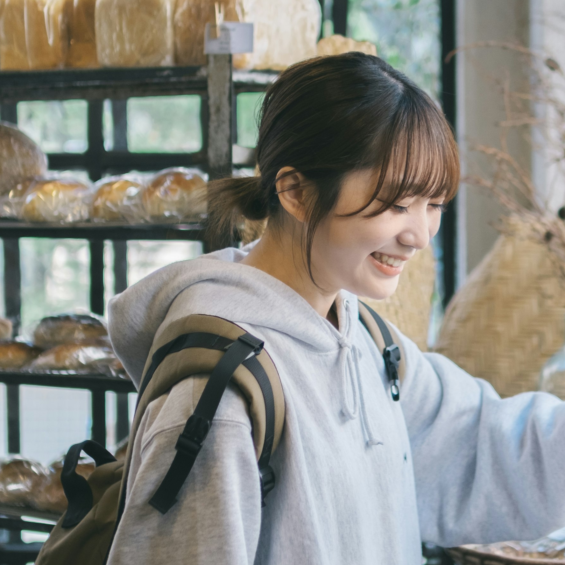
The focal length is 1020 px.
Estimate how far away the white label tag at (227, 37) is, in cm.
197.1
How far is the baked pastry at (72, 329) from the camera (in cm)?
233.4
